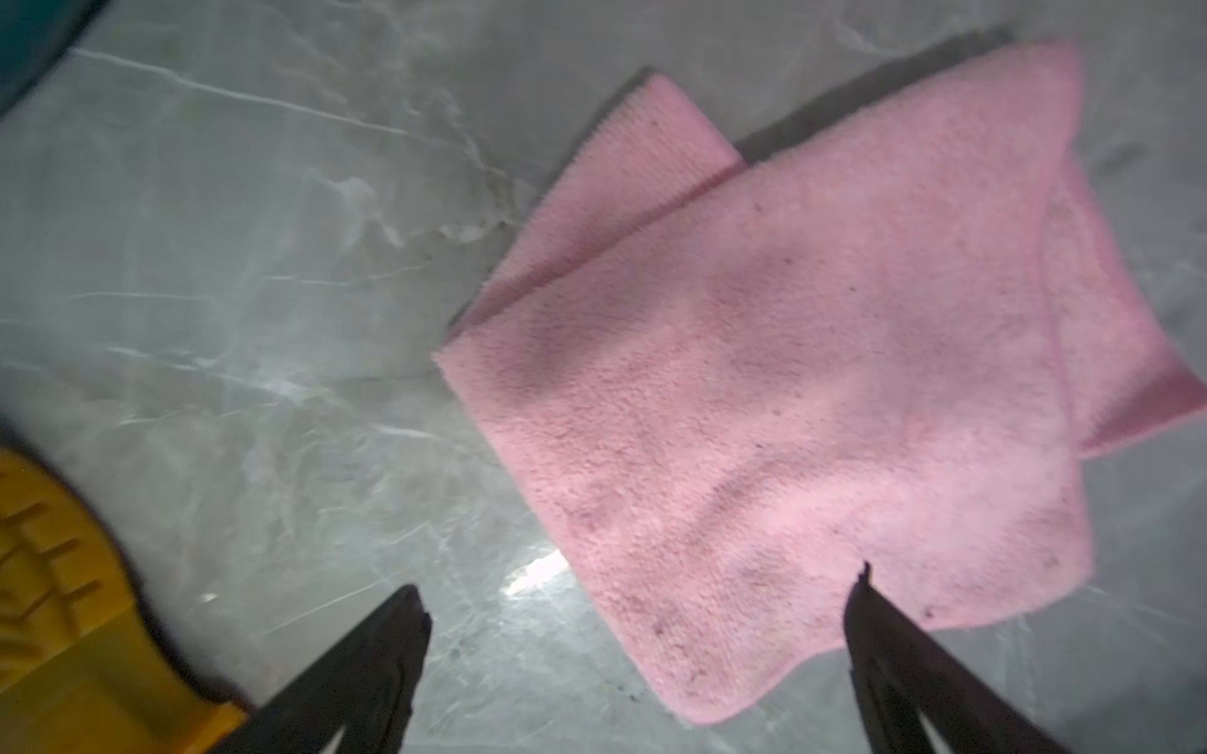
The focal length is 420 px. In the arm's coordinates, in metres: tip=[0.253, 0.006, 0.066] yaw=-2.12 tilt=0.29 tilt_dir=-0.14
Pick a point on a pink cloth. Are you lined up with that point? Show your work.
Pink cloth: pixel (818, 391)
Spot straight below the gripper: (629, 530)
Gap right in the picture ≈ 0.053 m
Gap up in the picture ≈ 0.040 m
Picture right, in the arm's axes = (cos(yaw), sin(yaw)) = (cos(-2.12), sin(-2.12)) = (-0.522, -0.853)
Picture up, in the arm's axes = (-sin(yaw), cos(yaw)) = (0.853, -0.522)
Move = gap right * picture right + gap up * picture up = 0.053 * (-0.522, -0.853) + 0.040 * (0.853, -0.522) = (0.006, -0.066) m
New position = tip + move = (0.253, 0.006) + (0.006, -0.066) = (0.259, -0.060) m
Distance to move = sqrt(0.006^2 + (-0.066)^2) = 0.066 m
Lined up (within 0.02 m)? 0.066 >= 0.02, so no
